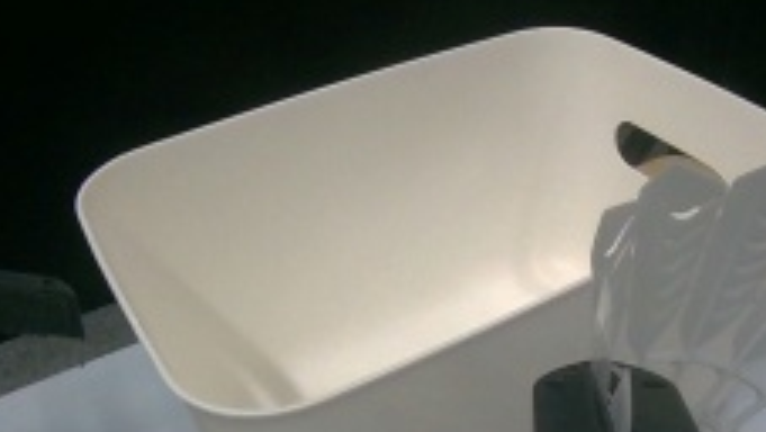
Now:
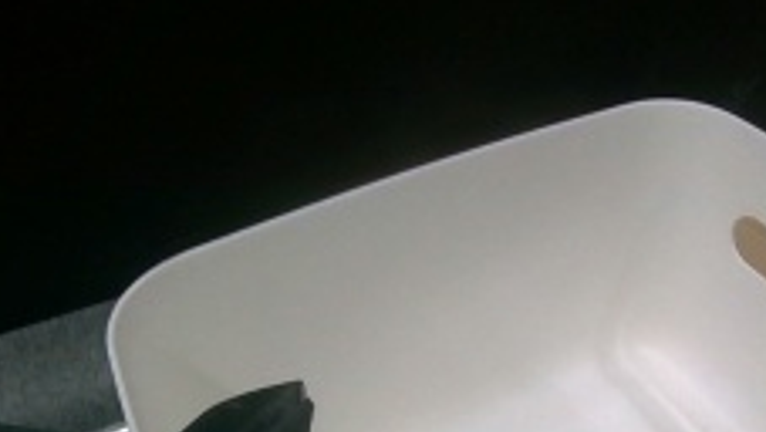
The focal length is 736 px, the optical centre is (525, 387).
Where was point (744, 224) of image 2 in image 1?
[623, 130]
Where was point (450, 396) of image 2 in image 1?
[384, 303]
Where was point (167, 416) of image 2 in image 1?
[130, 277]
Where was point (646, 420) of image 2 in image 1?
hidden
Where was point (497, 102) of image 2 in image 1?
hidden
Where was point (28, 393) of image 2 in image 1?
out of view
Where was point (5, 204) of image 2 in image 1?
out of view
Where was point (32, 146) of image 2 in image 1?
out of view
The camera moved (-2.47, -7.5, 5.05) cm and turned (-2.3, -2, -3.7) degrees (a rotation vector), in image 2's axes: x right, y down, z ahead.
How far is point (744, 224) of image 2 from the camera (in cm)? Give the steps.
In image 1: (623, 130)
Lens distortion: small
Corrected for the turn = (623, 130) rotated by (2.3, 2, 3.7) degrees = (669, 103)
Shift in y = 103 − 224 = -121 px
Pixels from centre = 103 − 387 = -284 px
Depth = (focal length × move down − pixels from centre × move ahead) / shift = (736 × (-7.5) − (-284) × 5.05) / (-121) = (-5520 − (-1434.2)) / (-121) = -4085.8 / (-121) = 33.8 cm
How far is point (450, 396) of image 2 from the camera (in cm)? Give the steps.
In image 1: (384, 303)
Lens distortion: small
Corrected for the turn = (384, 303) rotated by (2.3, 2, 3.7) degrees = (416, 265)
Shift in y = 265 − 396 = -131 px
Pixels from centre = 265 − 387 = -122 px
Depth = (focal length × move down − pixels from centre × move ahead) / shift = (736 × (-7.5) − (-122) × 5.05) / (-131) = (-5520 − (-616.1)) / (-131) = -4903.9 / (-131) = 37.4 cm
